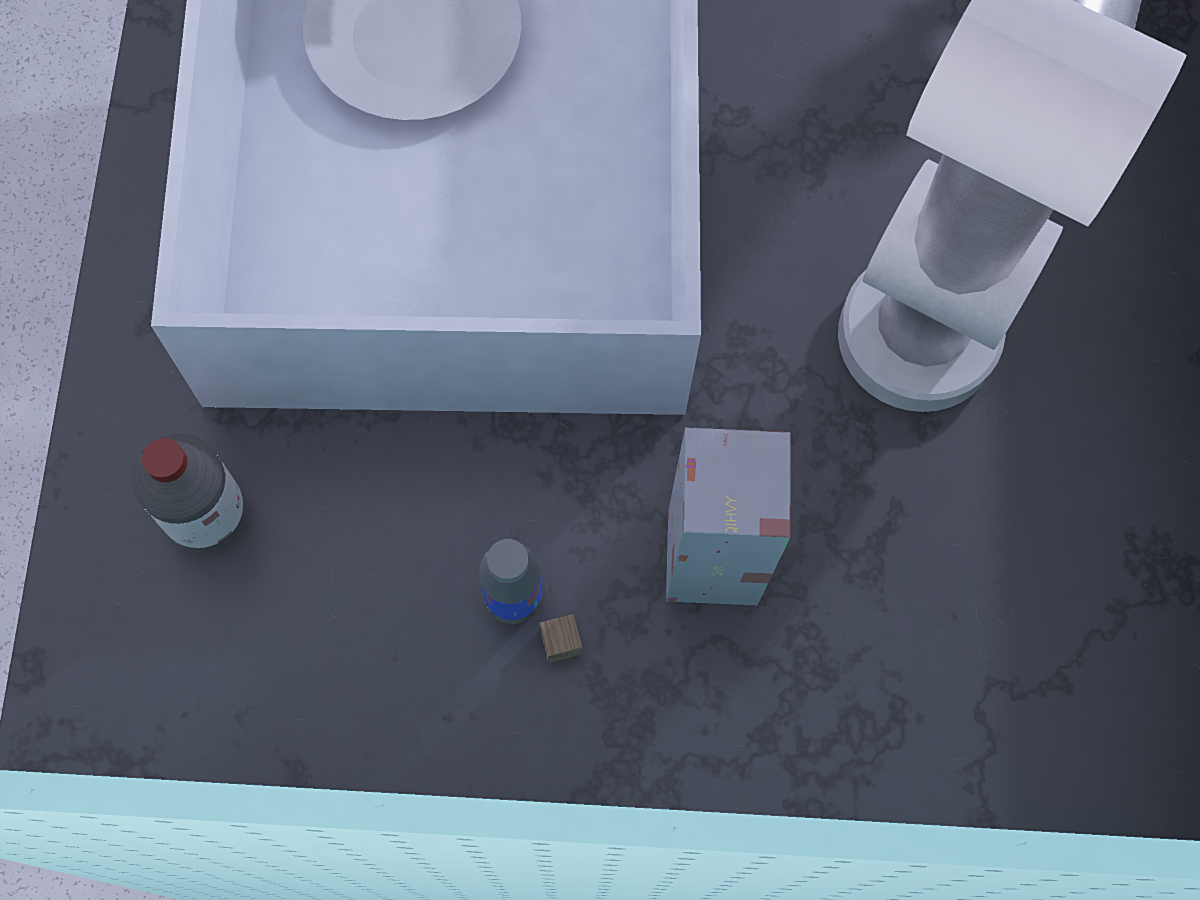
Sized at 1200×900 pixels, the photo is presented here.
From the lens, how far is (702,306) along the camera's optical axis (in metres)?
1.356

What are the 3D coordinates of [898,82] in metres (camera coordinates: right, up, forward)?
(0.268, 0.330, 1.430)

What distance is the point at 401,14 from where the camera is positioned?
1435 mm

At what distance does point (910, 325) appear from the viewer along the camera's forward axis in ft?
4.104

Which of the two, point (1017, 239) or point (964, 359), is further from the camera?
point (964, 359)

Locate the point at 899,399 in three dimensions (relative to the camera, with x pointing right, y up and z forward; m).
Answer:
(0.246, 0.041, 1.308)

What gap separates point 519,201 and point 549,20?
0.184 metres

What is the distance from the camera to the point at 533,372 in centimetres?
123.7

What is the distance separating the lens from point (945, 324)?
1200mm

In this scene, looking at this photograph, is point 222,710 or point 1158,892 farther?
point 222,710

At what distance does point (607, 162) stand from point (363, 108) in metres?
0.217

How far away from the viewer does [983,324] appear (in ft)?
3.822

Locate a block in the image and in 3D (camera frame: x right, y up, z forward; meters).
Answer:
(560, 638), at (-0.031, -0.146, 1.234)

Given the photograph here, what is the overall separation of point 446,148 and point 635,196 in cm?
17.2

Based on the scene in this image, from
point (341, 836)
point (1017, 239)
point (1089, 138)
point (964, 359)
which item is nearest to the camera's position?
point (1089, 138)

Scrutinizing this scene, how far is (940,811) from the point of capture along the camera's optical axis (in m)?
1.224

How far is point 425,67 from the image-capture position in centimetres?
141.8

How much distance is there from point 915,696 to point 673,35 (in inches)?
23.68

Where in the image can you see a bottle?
[510,581]
